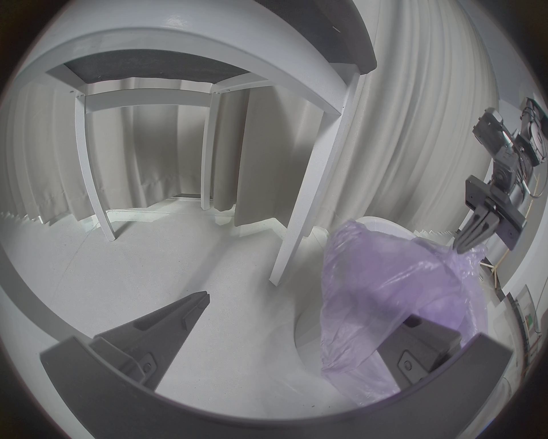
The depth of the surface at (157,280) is 273 mm.
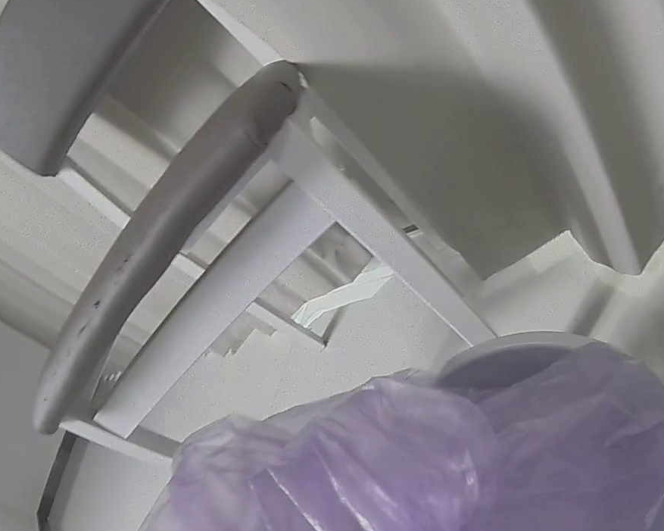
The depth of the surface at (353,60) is 376 mm.
